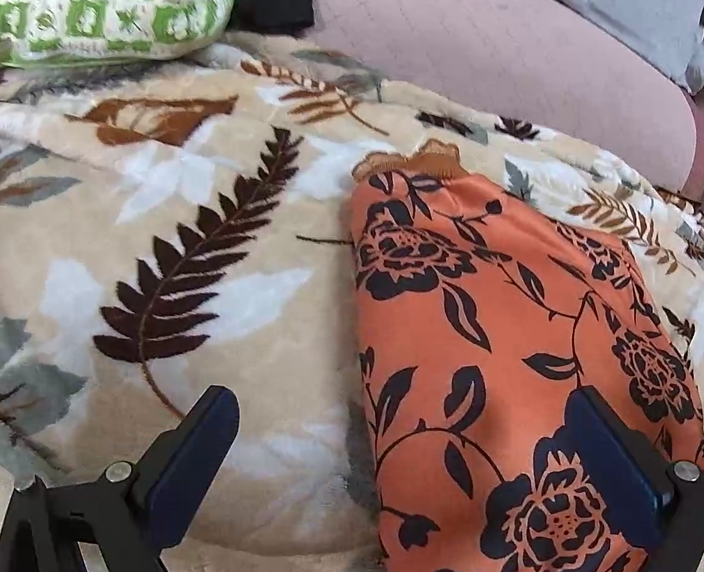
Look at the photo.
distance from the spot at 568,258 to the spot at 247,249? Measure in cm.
Somewhere around 20.6 cm.
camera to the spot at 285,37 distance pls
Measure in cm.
Around 35.5 cm.
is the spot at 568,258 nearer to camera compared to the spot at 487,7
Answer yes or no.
yes
